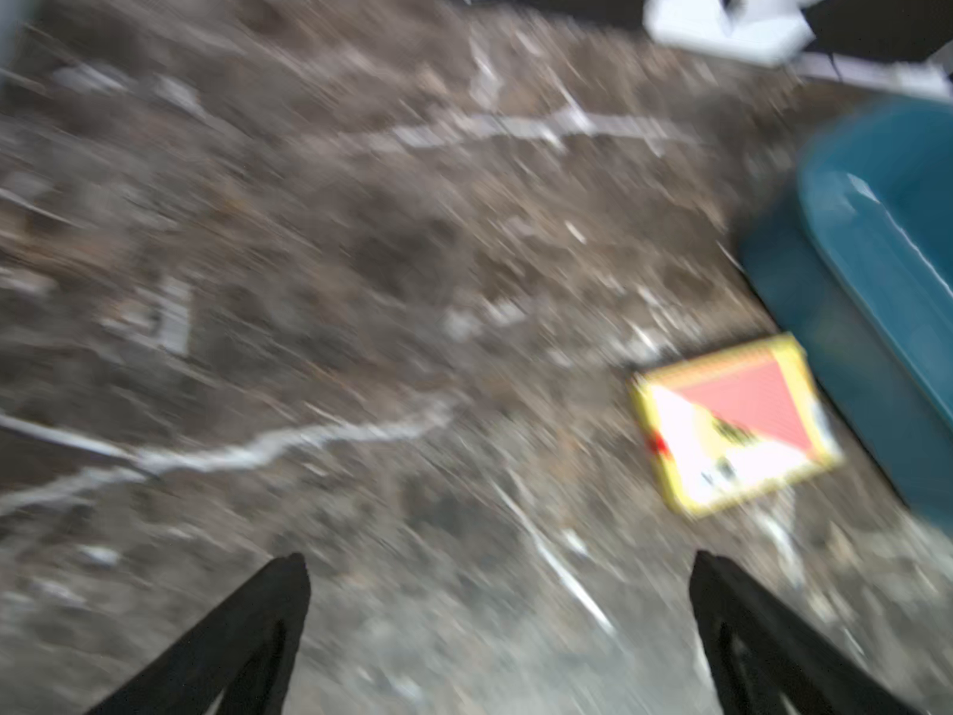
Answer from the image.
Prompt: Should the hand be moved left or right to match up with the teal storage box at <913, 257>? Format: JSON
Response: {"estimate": "right"}

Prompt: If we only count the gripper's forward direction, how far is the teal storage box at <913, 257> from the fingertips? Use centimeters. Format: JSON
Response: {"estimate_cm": 23}

